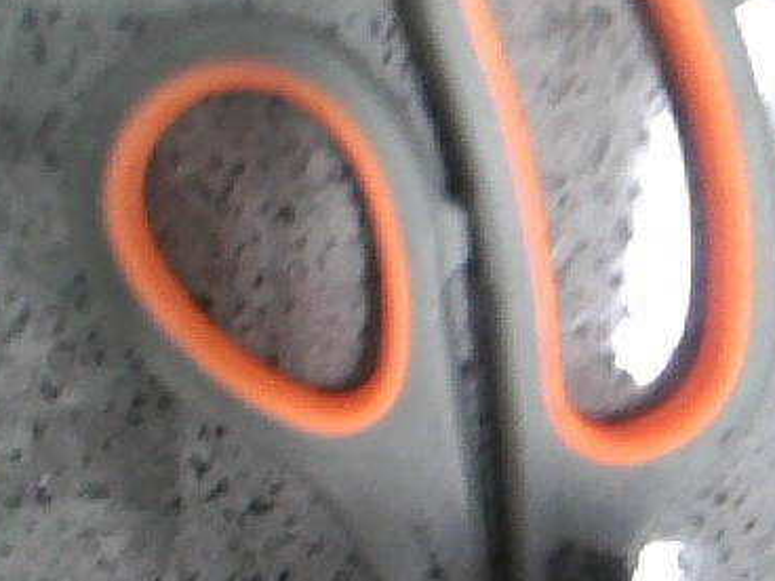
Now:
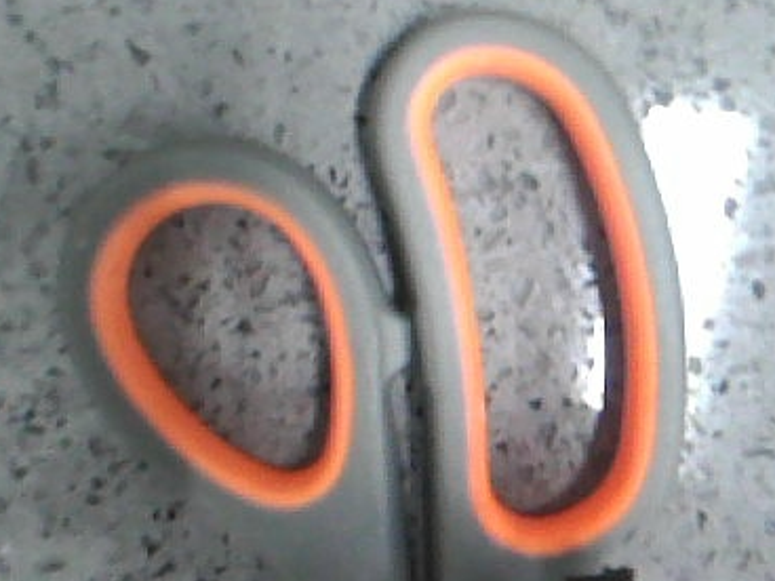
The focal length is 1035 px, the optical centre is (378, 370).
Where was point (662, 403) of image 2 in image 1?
[758, 273]
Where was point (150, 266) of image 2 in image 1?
[178, 150]
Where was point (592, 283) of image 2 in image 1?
[674, 134]
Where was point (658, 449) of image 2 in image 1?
[755, 327]
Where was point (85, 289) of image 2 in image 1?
[107, 182]
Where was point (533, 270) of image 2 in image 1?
[609, 123]
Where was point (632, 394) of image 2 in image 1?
[729, 259]
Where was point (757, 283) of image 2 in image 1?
out of view
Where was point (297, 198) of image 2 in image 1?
[337, 59]
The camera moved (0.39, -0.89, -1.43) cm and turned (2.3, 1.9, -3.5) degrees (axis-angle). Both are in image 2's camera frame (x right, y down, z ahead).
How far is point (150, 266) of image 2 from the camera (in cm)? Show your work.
Match in image 1: (178, 150)
Lens distortion: small
Without the rotation = (178, 150) rotated by (-2.3, -1.9, 3.5) degrees = (156, 179)
Parallax in y = 179 - 266 = -87 px
Pixels from centre = 179 - 370 = -191 px
Depth = (focal length × move down - pixels from centre × move ahead) / parallax = (1035 × (-0.89) - (-191) × (-1.43)) / (-87) = (-921.15 - 273.13) / (-87) = -1194.28 / (-87) = 13.7 cm
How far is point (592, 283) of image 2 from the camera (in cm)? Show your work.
Match in image 1: (674, 134)
Lens distortion: small
Without the rotation = (674, 134) rotated by (-2.3, -1.9, 3.5) degrees = (647, 196)
Parallax in y = 196 - 283 = -87 px
Pixels from centre = 196 - 370 = -174 px
Depth = (focal length × move down - pixels from centre × move ahead) / parallax = (1035 × (-0.89) - (-174) × (-1.43)) / (-87) = (-921.15 - 248.82) / (-87) = -1169.97 / (-87) = 13.4 cm
